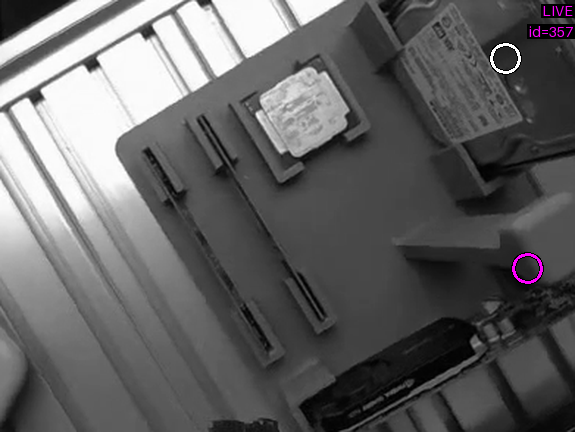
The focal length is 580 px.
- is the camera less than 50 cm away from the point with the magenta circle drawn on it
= yes
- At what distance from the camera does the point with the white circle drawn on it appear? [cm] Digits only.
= 26.3
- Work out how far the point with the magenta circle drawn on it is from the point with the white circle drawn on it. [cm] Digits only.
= 9.2
